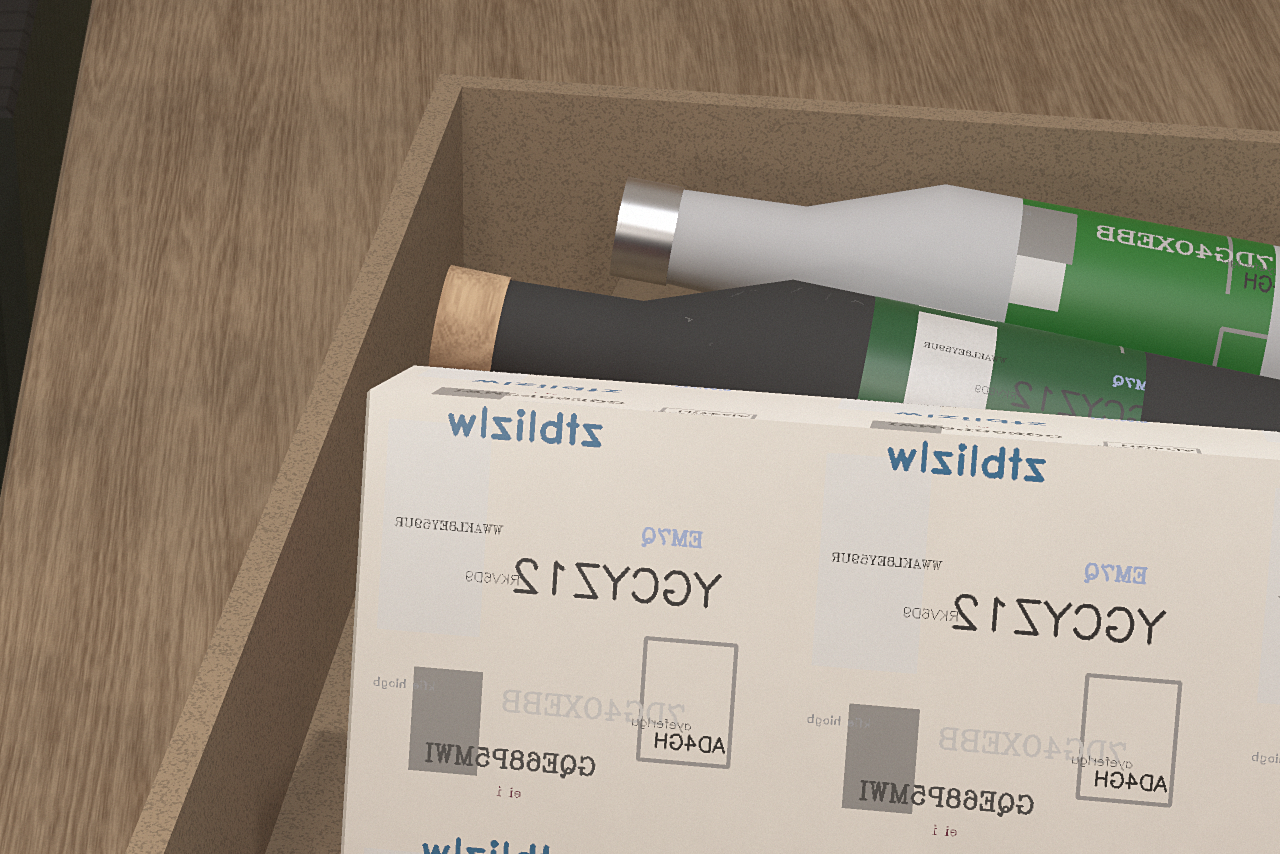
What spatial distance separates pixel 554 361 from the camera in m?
0.979

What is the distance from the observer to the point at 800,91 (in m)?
1.325

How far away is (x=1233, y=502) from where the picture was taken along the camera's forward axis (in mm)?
737

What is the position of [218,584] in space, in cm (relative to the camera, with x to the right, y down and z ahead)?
(-12.2, 4.5, 103.9)

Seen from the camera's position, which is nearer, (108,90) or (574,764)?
(574,764)

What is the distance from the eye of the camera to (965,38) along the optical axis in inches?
53.82

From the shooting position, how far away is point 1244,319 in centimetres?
103.8

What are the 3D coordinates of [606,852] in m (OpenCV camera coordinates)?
(-0.007, 0.090, 0.760)

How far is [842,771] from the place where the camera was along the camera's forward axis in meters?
0.752

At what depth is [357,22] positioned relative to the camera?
4.498 feet

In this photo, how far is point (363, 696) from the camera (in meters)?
0.761

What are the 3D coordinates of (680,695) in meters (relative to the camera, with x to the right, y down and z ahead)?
(0.008, 0.056, 0.754)

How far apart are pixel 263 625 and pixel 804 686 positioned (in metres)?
0.198

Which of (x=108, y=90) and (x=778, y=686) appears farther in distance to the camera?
(x=108, y=90)

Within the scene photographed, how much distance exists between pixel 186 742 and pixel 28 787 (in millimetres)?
124

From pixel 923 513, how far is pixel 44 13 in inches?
56.99

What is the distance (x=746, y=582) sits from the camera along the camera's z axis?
0.750 m

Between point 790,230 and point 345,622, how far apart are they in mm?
175

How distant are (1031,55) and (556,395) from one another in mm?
626

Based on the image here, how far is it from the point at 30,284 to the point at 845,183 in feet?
3.141
